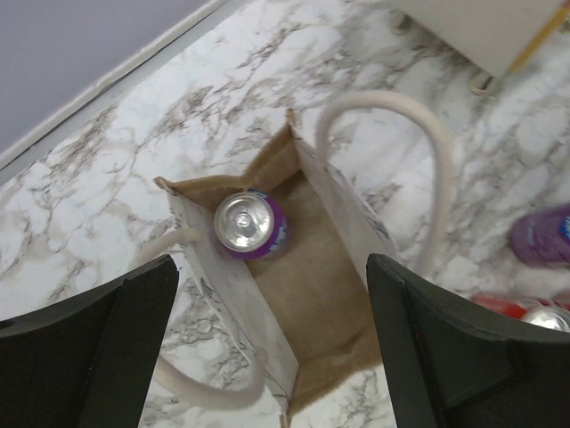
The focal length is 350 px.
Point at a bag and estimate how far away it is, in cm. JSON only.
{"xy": [296, 312], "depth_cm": 40.7}
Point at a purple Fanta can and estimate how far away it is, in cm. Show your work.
Pixel: (541, 234)
Edges: (540, 211), (540, 265)
Apparent size = 265 − 211 = 54 px
Actual size ≈ 5.3 cm
Depth = focal length × actual size ÷ apparent size = 350 × 5.3 ÷ 54 = 34.4 cm
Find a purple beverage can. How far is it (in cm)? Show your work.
Pixel: (250, 223)
Edges: (214, 227), (286, 222)
Apparent size = √((286 − 214)² + (227 − 222)²) = 72 px
Actual size ≈ 6.6 cm
Depth = focal length × actual size ÷ apparent size = 350 × 6.6 ÷ 72 = 32.1 cm
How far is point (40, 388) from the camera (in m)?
0.07
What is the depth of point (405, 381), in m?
0.10
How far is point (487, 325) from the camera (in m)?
0.07
